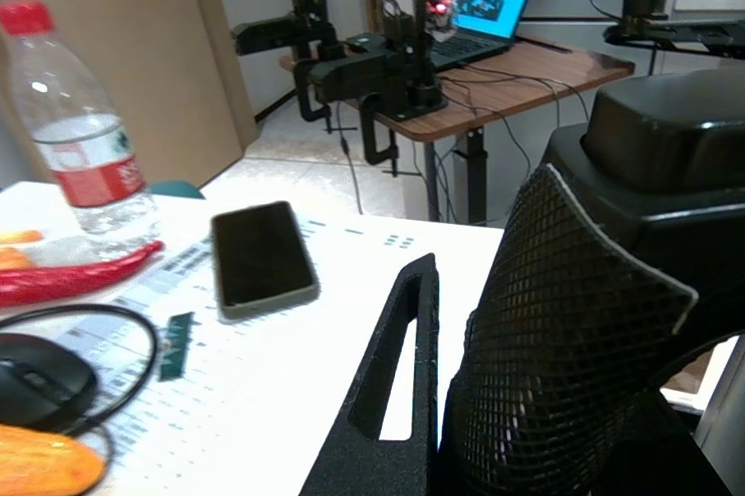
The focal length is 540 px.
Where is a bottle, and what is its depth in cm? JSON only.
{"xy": [62, 103], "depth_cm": 40.8}
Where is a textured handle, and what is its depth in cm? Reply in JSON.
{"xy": [581, 313], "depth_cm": 5.4}
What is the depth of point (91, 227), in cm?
45.5
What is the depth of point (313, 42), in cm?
108.8
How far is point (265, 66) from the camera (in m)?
2.671
